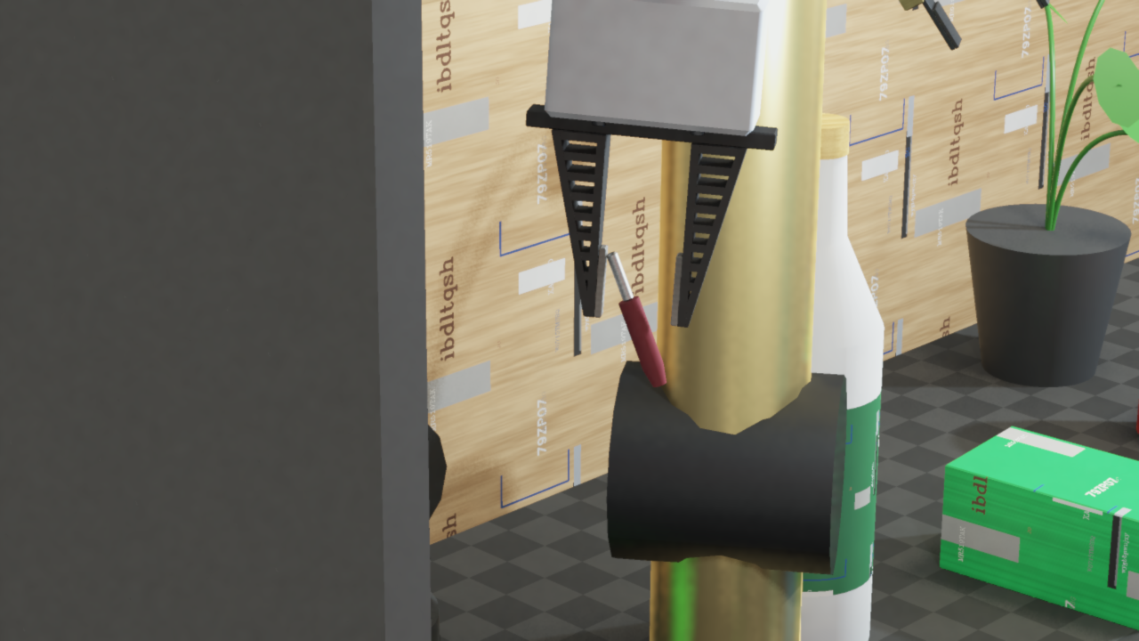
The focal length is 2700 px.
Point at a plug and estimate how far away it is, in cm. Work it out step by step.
Pixel: (638, 326)
Edge pixels: (610, 252), (660, 385)
Apparent size = sqrt((660 - 610)**2 + (385 - 252)**2) = 142 px
Physical size ~ 5.1 cm
Depth = focal length * physical size / apparent size = 2700 * 5.1 / 142 = 97.0 cm
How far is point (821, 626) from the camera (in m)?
1.50
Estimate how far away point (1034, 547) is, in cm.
157.0
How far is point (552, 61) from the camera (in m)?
0.92
